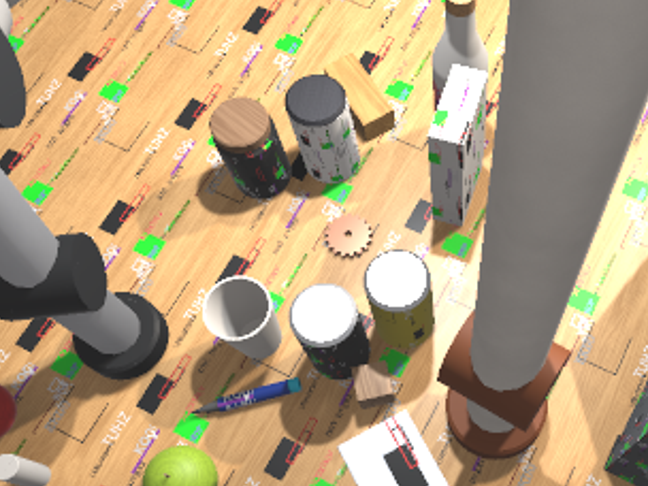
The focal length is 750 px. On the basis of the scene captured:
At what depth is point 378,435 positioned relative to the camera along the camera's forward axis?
61.3 cm

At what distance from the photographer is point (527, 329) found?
18.62 inches

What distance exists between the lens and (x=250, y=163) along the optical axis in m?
0.86

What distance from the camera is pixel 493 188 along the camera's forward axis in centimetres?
37.5

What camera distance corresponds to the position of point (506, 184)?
0.35m
